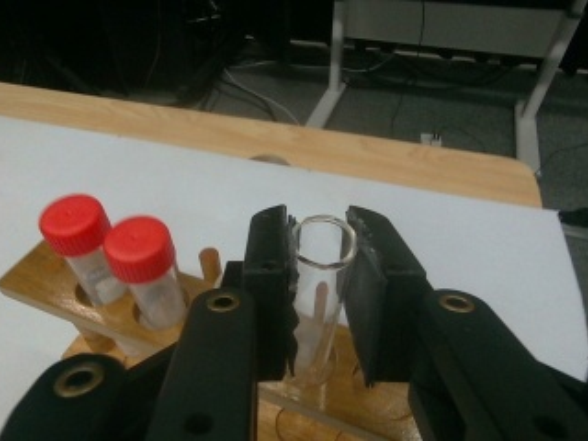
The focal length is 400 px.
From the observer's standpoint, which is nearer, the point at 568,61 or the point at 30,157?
the point at 30,157

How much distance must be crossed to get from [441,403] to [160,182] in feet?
1.049

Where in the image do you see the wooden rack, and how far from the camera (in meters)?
(45, 280), 0.167 meters

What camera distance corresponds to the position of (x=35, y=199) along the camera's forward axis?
1.089 ft

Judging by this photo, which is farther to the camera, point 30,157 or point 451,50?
point 451,50

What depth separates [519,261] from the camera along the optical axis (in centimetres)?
28.3

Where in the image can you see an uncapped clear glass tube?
[322,241]

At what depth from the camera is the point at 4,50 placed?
1358mm

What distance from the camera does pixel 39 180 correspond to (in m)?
0.351

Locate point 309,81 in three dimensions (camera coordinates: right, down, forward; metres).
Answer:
(0.069, -0.632, 1.820)

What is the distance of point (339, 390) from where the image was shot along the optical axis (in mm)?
121

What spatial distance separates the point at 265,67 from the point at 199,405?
2.045 metres

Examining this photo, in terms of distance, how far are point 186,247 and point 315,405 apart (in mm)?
200

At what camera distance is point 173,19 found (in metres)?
1.425

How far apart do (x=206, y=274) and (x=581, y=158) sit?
161.4 cm

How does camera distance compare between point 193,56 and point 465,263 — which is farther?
point 193,56

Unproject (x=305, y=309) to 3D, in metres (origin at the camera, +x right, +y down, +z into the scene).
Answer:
(0.003, 0.020, 0.089)

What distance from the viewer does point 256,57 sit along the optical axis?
6.632 ft

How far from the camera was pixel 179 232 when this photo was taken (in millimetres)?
305
